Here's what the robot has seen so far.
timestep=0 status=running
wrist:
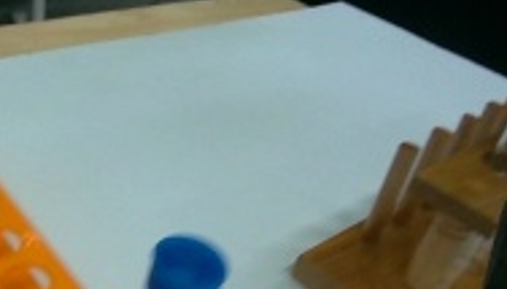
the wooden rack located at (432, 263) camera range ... 27 cm
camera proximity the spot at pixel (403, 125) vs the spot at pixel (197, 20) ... the spot at pixel (403, 125)
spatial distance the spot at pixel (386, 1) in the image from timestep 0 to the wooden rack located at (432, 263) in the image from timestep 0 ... 106 cm
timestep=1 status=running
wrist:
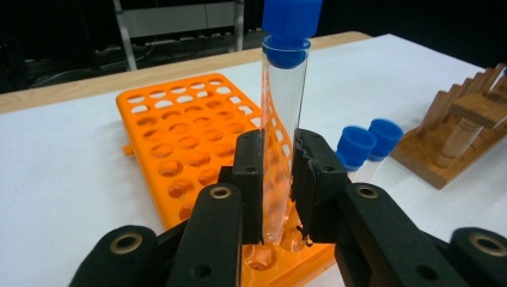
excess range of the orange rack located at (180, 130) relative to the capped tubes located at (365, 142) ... 11 cm
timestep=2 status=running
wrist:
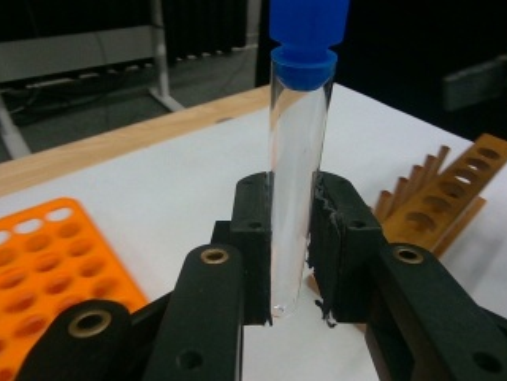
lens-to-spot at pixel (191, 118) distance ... 56 cm
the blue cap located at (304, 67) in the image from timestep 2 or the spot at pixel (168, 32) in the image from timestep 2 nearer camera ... the blue cap located at (304, 67) in the image from timestep 2
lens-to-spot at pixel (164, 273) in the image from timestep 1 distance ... 6 cm
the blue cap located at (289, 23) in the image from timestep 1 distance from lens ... 6 cm
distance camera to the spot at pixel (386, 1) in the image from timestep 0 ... 125 cm
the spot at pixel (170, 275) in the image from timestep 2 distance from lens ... 30 cm
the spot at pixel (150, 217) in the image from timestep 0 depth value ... 31 cm
